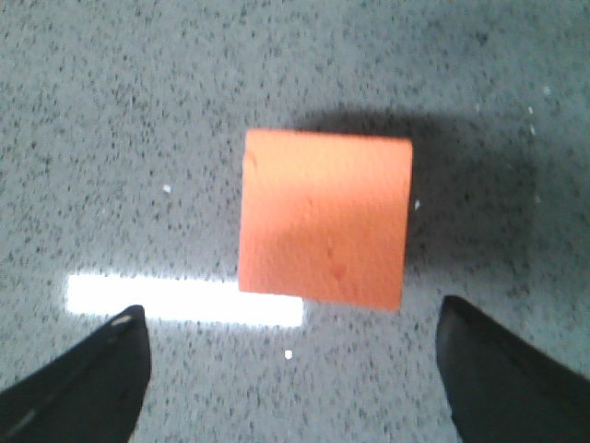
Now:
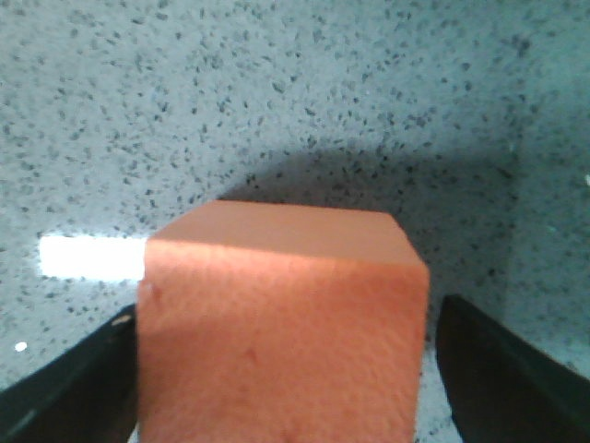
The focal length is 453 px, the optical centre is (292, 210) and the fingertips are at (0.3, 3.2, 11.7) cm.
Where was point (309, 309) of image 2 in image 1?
[342, 172]
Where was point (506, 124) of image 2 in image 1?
[474, 92]
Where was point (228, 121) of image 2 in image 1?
[284, 92]
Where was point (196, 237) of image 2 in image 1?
[278, 131]
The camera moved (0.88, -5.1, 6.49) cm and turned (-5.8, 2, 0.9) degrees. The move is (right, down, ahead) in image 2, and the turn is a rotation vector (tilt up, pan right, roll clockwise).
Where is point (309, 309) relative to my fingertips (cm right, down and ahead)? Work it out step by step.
Same point in image 1: (342, 172)
Lens distortion: small
Without the rotation = (342, 172) rotated by (5.8, -2, -0.9) degrees = (326, 125)
Parallax in y = 125 − 309 = -184 px
Pixels from centre = 125 − 210 = -85 px
Depth = (focal length × move down − pixels from centre × move ahead) ÷ parallax = (453 × (-5.1) − (-85) × 6.49) ÷ (-184) = (-2310.3 − (-551.65)) ÷ (-184) = -1758.65 ÷ (-184) = 9.6 cm
Right of the camera = (x − centre x) × depth ÷ focal length = (309 − 292) × 9.6 ÷ 453 = 0.4 cm
Down from the camera = (y − centre y) × depth ÷ focal length = (309 − 210) × 9.6 ÷ 453 = 2.1 cm
From the fingertips = (right, down, depth) − fingertips = (0.4, 2.1, 9.6) − (0.3, 3.2, 11.7) = (0.1, -1.1, -2.1) cm
Would the fingertips close on that exact spot? maybe
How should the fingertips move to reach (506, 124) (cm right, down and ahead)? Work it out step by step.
Same point in image 1: (474, 92)
Lens distortion: small
Without the rotation = (474, 92) rotated by (5.8, -2, -0.9) degrees = (459, 41)
Parallax in y = 41 − 124 = -83 px
Pixels from centre = 41 − 210 = -169 px
Depth = (focal length × move down − pixels from centre × move ahead) ÷ parallax = (453 × (-5.1) − (-169) × 6.49) ÷ (-83) = (-2310.3 − (-1096.81)) ÷ (-83) = -1213.49 ÷ (-83) = 14.6 cm
Right of the camera = (x − centre x) × depth ÷ focal length = (506 − 292) × 14.6 ÷ 453 = 6.9 cm
Down from the camera = (y − centre y) × depth ÷ focal length = (124 − 210) × 14.6 ÷ 453 = -2.8 cm
From the fingertips = (right, down, depth) − fingertips = (6.9, -2.8, 14.6) − (0.3, 3.2, 11.7) = (6.6, -6.0, 2.9) cm
Would the fingertips close on that exact spot? no
